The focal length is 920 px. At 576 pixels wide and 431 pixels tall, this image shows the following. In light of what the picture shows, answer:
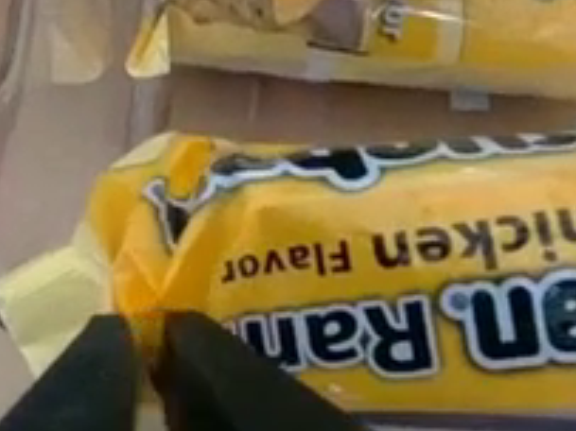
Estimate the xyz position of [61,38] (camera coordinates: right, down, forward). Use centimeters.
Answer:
(-6.3, -5.0, 25.1)

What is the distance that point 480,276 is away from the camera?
5.07 inches

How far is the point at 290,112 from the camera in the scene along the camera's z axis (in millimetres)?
241

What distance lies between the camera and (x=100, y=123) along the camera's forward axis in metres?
0.240

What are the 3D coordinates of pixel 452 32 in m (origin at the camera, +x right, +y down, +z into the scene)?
(0.032, -0.038, 0.202)

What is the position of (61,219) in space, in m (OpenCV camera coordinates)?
(-0.057, 0.001, 0.227)

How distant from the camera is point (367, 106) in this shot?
0.242m

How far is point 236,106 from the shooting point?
242 millimetres

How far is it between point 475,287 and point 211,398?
0.053 meters

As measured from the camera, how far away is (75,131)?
238 mm

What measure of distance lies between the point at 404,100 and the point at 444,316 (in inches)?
4.83

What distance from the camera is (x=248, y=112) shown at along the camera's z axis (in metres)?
0.241

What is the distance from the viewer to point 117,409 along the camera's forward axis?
78mm

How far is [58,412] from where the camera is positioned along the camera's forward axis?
76mm
